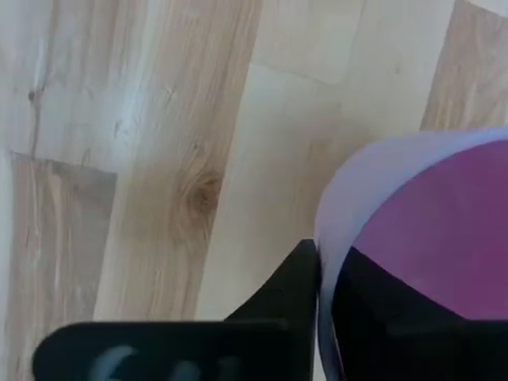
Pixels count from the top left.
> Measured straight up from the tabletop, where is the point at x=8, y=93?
Roughly 0.0 centimeters.
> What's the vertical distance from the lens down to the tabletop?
Roughly 15.7 centimeters.
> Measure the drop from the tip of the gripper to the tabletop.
Roughly 5.6 centimeters.
